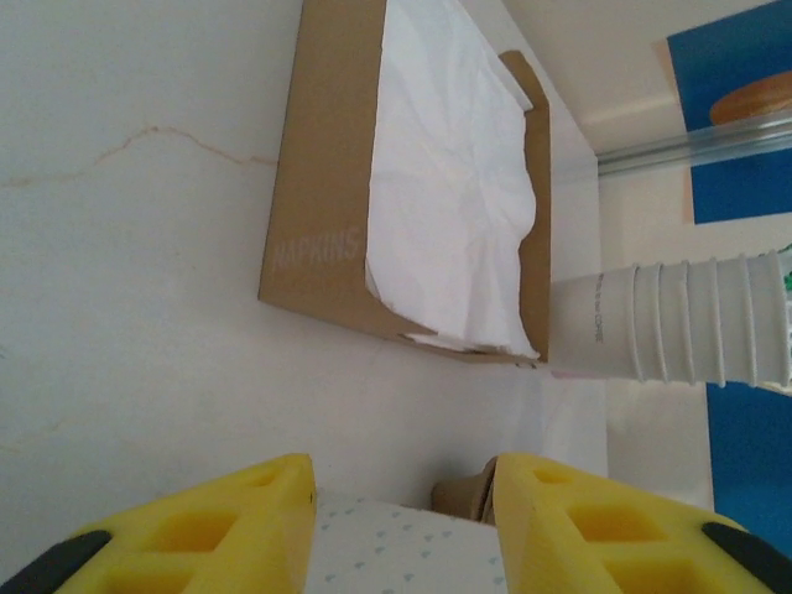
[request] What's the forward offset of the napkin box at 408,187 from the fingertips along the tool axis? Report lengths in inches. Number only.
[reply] 6.3
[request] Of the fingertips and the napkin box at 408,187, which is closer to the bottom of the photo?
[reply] the fingertips
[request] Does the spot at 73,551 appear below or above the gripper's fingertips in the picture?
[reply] below
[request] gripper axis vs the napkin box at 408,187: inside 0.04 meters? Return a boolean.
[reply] true
